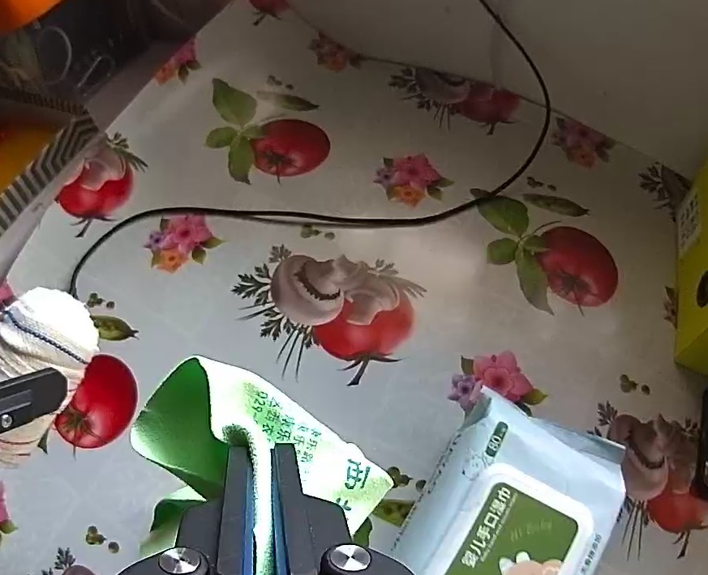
camera depth of the surface at (655, 529) (millimeters) = 244
camera depth of the surface at (284, 530) (millimeters) = 85
the surface at (137, 262) camera depth (millimeters) = 351
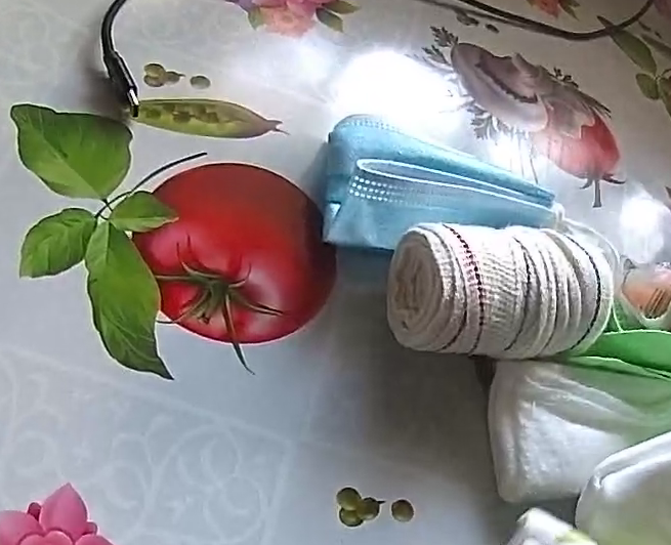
camera depth of the surface at (241, 467) (millimeters) = 180
camera depth of the surface at (436, 33) (millimeters) = 298
the surface at (103, 231) camera depth (millimeters) = 197
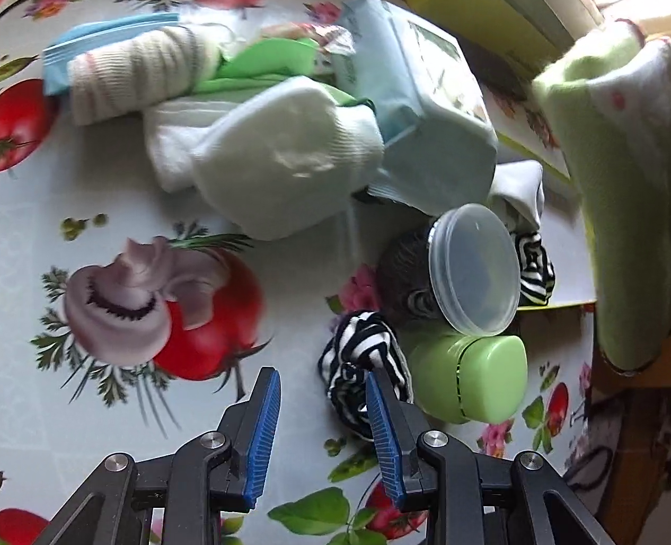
camera depth of the surface at (458, 179) (millimeters) = 193
camera depth of the surface at (170, 260) (millimeters) = 143
the surface at (407, 300) camera depth (millimeters) = 180
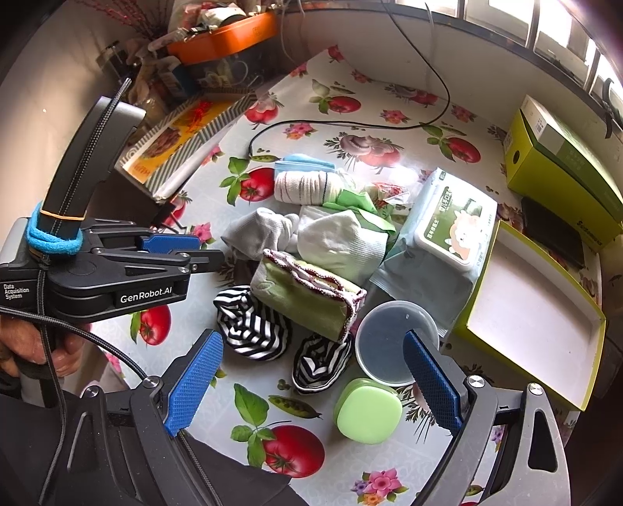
camera depth of the surface at (125, 394) (millimeters) = 61
camera depth of the surface at (343, 427) (millimeters) = 154
the surface at (130, 329) camera depth (millimeters) = 277
